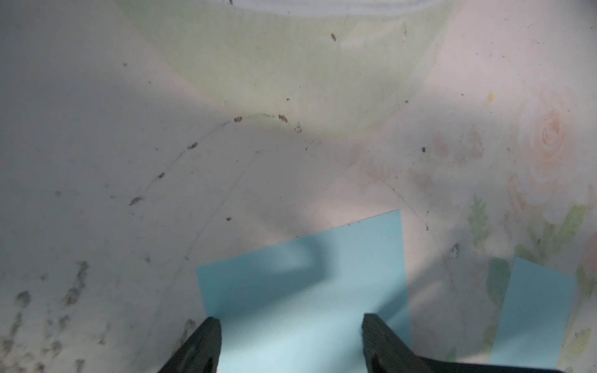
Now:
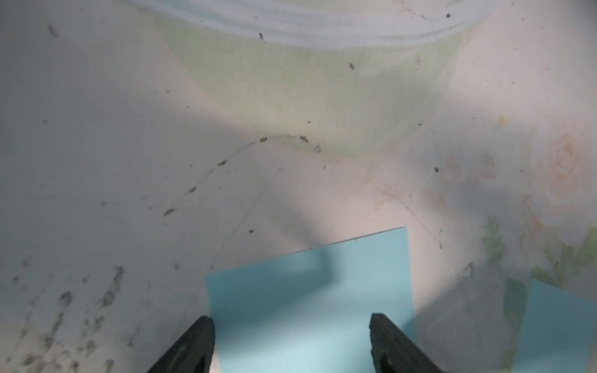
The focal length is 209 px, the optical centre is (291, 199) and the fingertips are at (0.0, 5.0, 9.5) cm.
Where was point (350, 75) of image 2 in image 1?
[331, 46]
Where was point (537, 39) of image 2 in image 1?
[528, 8]
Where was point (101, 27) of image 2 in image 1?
out of view
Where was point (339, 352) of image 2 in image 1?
[331, 341]
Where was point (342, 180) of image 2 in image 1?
[326, 162]
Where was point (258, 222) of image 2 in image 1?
[235, 209]
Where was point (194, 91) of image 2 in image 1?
[156, 65]
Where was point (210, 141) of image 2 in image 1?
[177, 121]
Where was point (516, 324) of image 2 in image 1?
[498, 301]
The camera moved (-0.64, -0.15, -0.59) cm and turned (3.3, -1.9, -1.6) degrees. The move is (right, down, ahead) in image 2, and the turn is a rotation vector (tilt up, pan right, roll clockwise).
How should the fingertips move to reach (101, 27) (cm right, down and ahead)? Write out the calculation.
Same point in image 1: out of view, so can't triangulate
Depth by eye ≈ 8.3 cm
Right of the camera ≈ -7.5 cm
Down from the camera ≈ -6.4 cm
From the fingertips = (right, down, depth) - fingertips = (-7.5, -6.4, 8.3) - (0.0, 5.0, 9.5) = (-7.5, -11.4, -1.2) cm
Is that point where the fingertips would close? no
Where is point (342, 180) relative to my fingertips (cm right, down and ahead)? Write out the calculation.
Same point in image 1: (326, 162)
Lens distortion: small
Without the rotation = (326, 162) rotated by (-3.3, 1.9, 1.6) degrees = (334, 175)
Shift in x = 334 - 342 = -8 px, too small to triangulate
Depth by eye ≈ 11.7 cm
Right of the camera = (x - centre x) × depth / focal length = (342 - 291) × 11.7 / 209 = 2.9 cm
Down from the camera = (y - centre y) × depth / focal length = (180 - 199) × 11.7 / 209 = -1.1 cm
From the fingertips = (right, down, depth) - fingertips = (2.9, -1.1, 11.7) - (0.0, 5.0, 9.5) = (2.9, -6.1, 2.2) cm
Is that point where the fingertips would close? no
